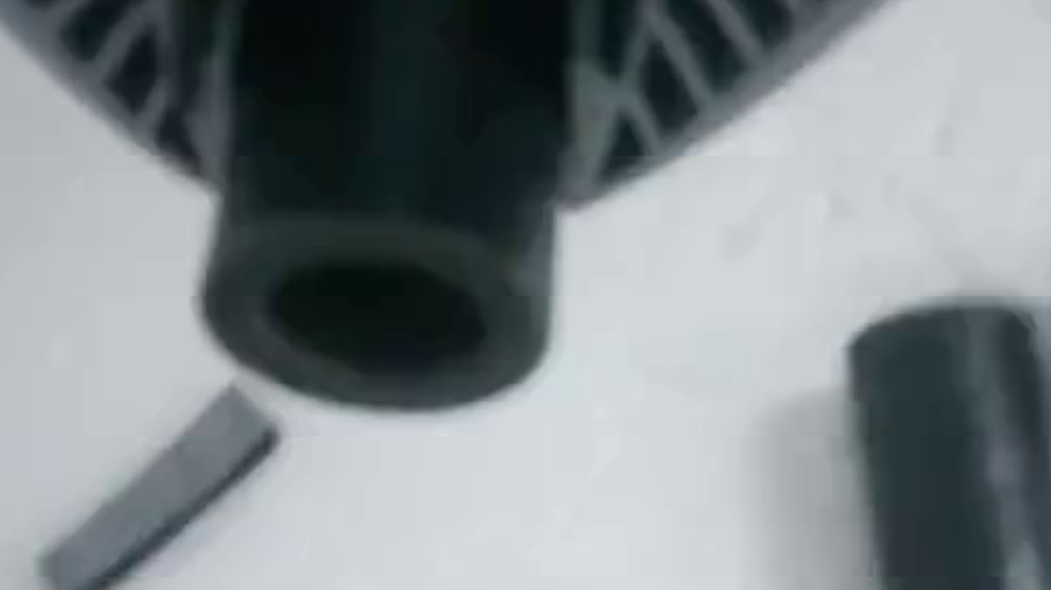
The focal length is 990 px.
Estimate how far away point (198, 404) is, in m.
0.201
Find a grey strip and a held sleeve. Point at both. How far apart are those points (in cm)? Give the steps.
Grey strip: at (156, 501), depth ≈ 20.3 cm
Held sleeve: at (398, 172), depth ≈ 10.4 cm
Gap across the image ≈ 8.6 cm
Depth gap = 20.3 - 10.4 = 9.9 cm
Distance = √(gap across the image² + depth gap²) = √(8.6² + 9.9²) = 13.1 cm
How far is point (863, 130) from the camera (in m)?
0.197
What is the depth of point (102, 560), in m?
0.206
